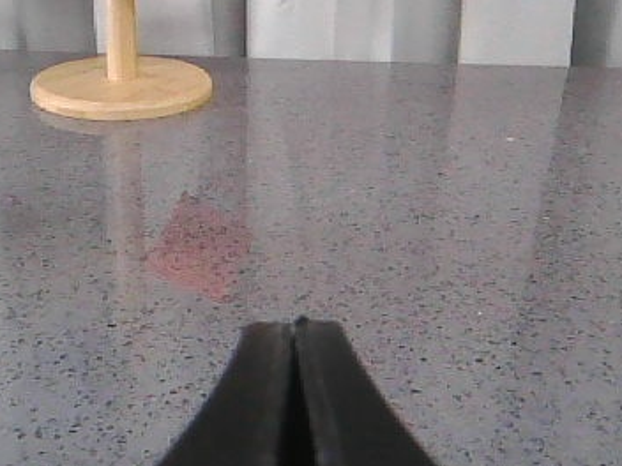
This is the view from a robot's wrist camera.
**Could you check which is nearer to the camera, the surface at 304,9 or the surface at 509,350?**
The surface at 509,350.

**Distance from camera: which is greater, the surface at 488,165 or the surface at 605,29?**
The surface at 605,29.

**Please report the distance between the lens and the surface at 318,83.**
68.2 centimeters.

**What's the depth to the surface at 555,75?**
72.2 centimeters.

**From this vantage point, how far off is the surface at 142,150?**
53.9 centimeters.

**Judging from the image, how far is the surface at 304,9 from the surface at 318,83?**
8.9 centimeters.

